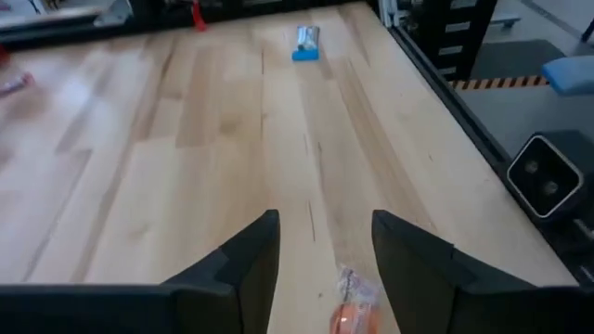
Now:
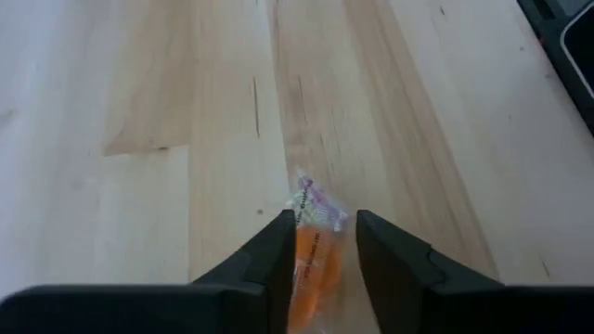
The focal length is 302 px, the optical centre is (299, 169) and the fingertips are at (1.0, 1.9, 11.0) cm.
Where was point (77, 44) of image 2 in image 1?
[188, 183]
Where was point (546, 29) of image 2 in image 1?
[500, 168]
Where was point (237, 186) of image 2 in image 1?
[302, 276]
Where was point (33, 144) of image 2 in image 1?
[160, 249]
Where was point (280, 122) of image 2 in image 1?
[329, 232]
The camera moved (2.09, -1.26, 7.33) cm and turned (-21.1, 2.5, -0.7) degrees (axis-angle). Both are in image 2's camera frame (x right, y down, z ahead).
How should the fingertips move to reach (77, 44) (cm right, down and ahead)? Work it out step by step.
In image 1: (188, 183)
Lens distortion: small
With the camera's turn undone = (188, 183) rotated by (21.1, -2.5, 0.7) degrees = (167, 66)
Disparity in x = 167 - 77 = 90 px
Pixels from centre = 167 - 299 = -132 px
Depth = (focal length · move right - pixels from centre · move ahead) / disparity = (302 · 2.09 - (-132) · 7.33) / 90 = (631.18 - (-967.56)) / 90 = 1598.74 / 90 = 17.8 cm
Right of the camera ≈ -13.3 cm
Down from the camera ≈ -7.5 cm
From the fingertips = (right, down, depth) - fingertips = (-13.3, -7.5, 17.8) - (1.0, 1.9, 11.0) = (-14.3, -9.4, 6.8) cm
Would closing now pinch that exact spot? no
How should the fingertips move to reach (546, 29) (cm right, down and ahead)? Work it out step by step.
In image 1: (500, 168)
Lens distortion: small
With the camera's turn undone = (500, 168) rotated by (21.1, -2.5, 0.7) degrees = (495, 56)
Disparity in x = 495 - 546 = -51 px
Pixels from centre = 495 - 299 = 196 px
Depth = (focal length · move right - pixels from centre · move ahead) / disparity = (302 · 2.09 - 196 · 7.33) / (-51) = (631.18 - 1436.68) / (-51) = -805.5 / (-51) = 15.8 cm
Right of the camera ≈ 13.1 cm
Down from the camera ≈ -7.5 cm
From the fingertips = (right, down, depth) - fingertips = (13.1, -7.5, 15.8) - (1.0, 1.9, 11.0) = (12.1, -9.4, 4.8) cm
Would closing now pinch that exact spot? no
